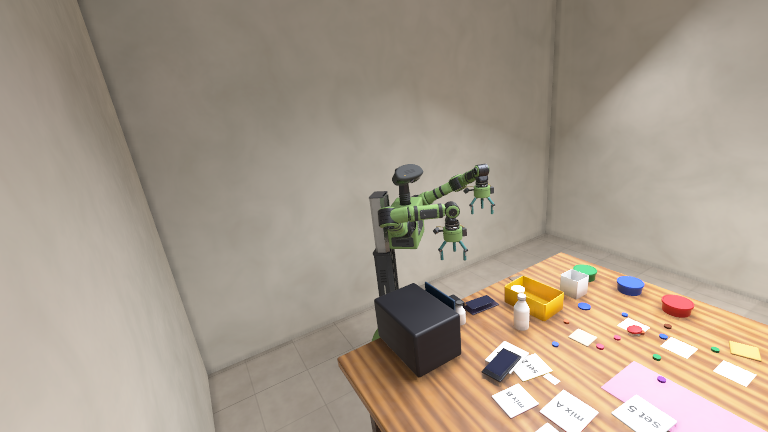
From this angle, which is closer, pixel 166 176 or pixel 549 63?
pixel 166 176

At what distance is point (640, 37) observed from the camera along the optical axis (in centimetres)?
287.3

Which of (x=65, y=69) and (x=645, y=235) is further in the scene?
(x=645, y=235)

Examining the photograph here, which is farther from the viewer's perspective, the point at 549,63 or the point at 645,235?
the point at 549,63

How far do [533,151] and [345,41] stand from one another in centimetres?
230.0

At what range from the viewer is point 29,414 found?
0.468m

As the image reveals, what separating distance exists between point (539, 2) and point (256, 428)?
4085 mm

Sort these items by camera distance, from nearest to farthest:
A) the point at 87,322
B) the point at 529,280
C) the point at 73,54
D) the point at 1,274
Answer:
the point at 1,274 < the point at 87,322 < the point at 73,54 < the point at 529,280

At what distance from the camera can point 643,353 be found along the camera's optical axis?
134.3 cm

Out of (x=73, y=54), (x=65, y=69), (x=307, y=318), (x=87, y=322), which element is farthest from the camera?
(x=307, y=318)

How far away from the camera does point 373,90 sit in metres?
2.660

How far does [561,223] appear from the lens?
395.6cm

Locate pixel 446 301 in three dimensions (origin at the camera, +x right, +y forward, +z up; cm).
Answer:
(26.0, 146.7, -35.5)

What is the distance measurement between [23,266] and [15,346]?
14.3 centimetres

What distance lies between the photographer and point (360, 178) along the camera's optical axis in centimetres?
278.3

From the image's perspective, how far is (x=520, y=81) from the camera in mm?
3393

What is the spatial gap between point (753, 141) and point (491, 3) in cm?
217.3

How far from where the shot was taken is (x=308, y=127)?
2.483 metres

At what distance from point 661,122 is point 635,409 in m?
2.696

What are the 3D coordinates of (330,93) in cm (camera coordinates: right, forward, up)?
(-37.9, 250.3, 86.9)

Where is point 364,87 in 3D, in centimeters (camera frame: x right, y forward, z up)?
(-14.5, 261.9, 95.3)

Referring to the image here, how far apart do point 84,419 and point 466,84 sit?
314.4 centimetres

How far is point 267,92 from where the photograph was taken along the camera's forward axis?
7.531 ft
